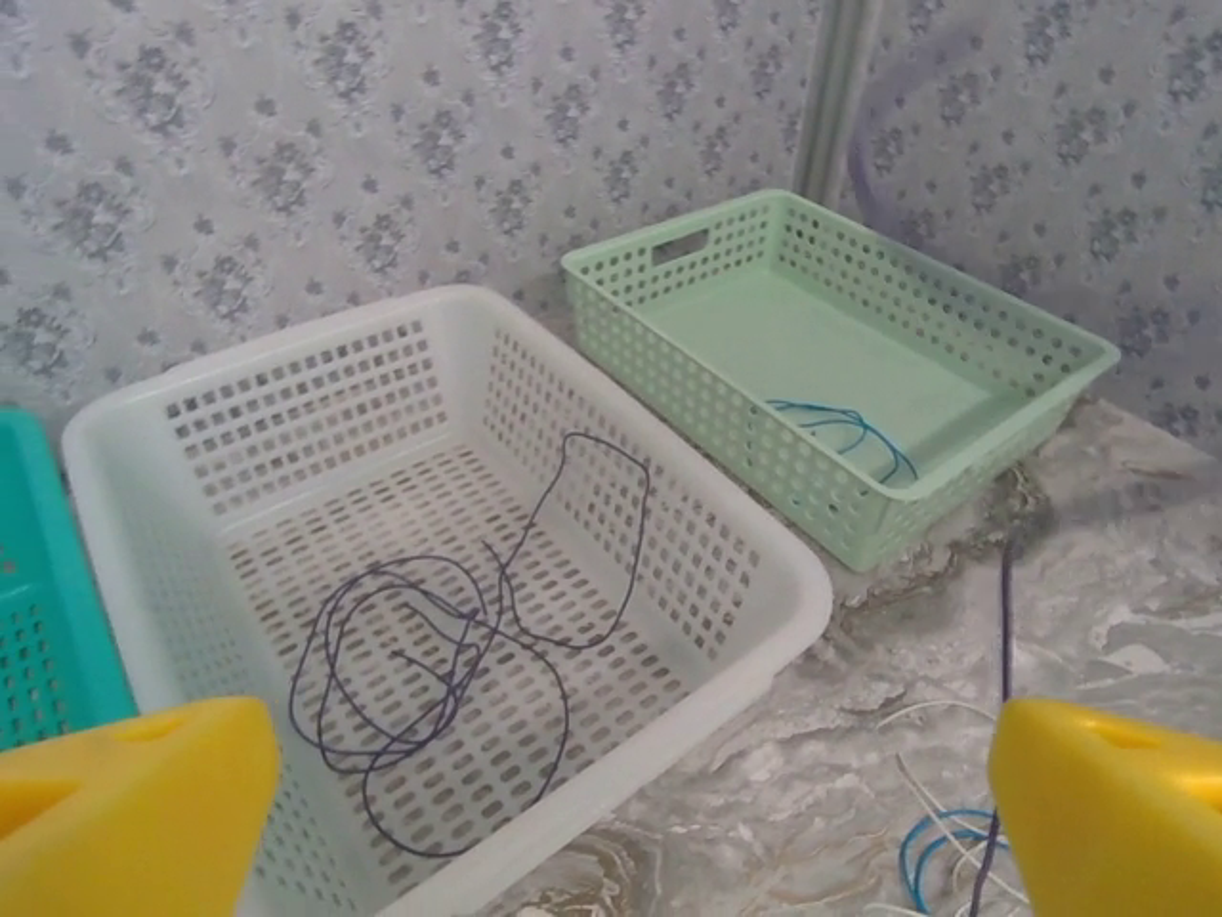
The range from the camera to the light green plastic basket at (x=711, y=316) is 67.9 cm.
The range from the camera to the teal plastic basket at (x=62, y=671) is 39.8 cm.
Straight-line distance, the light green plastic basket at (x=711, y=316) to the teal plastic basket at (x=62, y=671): 53.4 cm.
